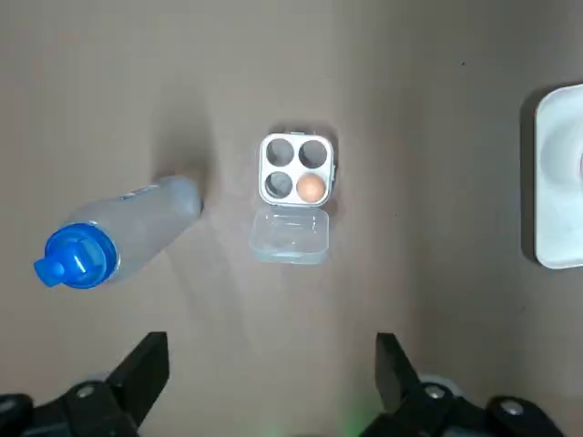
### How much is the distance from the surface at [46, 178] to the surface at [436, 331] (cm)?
69.0 cm or so.

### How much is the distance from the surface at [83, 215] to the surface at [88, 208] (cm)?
1.6 cm or so.

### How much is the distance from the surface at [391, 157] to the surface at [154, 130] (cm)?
36.0 cm or so.

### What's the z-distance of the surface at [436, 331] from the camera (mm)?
The camera is 590 mm from the surface at [436, 331].

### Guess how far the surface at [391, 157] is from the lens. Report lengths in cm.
It's about 52.4 cm away.

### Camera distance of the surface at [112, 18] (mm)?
Depth: 500 mm.

